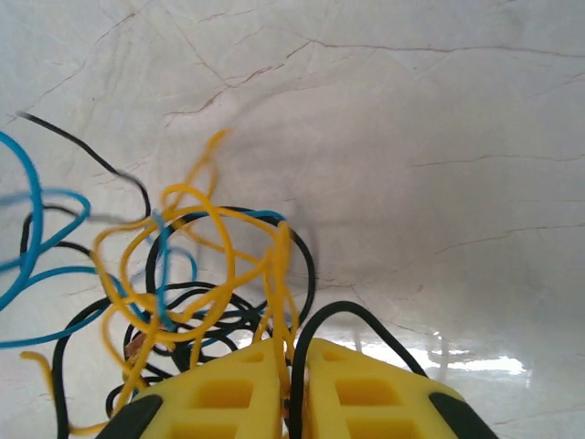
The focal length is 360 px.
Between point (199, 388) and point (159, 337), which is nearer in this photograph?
point (199, 388)

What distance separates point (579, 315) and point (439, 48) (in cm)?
8.8

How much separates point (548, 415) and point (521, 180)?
0.073 meters

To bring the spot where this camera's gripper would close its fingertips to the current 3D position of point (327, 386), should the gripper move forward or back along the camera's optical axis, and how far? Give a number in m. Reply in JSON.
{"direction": "back", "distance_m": 0.027}

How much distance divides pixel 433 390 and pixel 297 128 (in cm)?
9.3

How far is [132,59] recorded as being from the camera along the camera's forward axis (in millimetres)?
153

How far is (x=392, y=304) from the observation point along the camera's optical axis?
0.406 ft

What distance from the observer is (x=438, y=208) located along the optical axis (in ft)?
0.373

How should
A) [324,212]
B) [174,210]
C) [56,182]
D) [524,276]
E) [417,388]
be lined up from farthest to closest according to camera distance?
1. [56,182]
2. [174,210]
3. [324,212]
4. [524,276]
5. [417,388]

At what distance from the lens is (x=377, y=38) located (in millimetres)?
114

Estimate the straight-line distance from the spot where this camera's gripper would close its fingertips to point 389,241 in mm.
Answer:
52

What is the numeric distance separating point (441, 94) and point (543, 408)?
0.101 meters

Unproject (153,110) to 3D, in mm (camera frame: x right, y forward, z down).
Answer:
(-58, 153, -47)

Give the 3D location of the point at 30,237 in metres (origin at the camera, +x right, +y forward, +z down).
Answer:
(-0.145, 0.200, 0.009)

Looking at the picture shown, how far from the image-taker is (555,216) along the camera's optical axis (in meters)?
0.101

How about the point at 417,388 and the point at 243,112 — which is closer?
the point at 417,388

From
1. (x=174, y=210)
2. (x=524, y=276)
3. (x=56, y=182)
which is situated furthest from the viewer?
(x=56, y=182)

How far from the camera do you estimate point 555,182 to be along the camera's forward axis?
100 mm

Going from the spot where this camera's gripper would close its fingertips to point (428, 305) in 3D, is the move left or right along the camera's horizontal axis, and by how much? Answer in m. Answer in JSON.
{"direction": "right", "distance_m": 0.045}

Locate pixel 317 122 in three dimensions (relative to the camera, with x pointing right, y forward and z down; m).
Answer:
(0.010, 0.125, -0.034)

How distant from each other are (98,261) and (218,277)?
69mm

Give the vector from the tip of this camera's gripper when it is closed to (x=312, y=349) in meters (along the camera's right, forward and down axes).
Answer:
(0.004, -0.010, -0.005)

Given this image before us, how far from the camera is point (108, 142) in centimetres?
16.6

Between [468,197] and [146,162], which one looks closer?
[468,197]

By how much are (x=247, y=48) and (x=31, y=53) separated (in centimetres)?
12.4

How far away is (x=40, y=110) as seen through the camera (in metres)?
0.181

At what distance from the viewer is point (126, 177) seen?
164mm
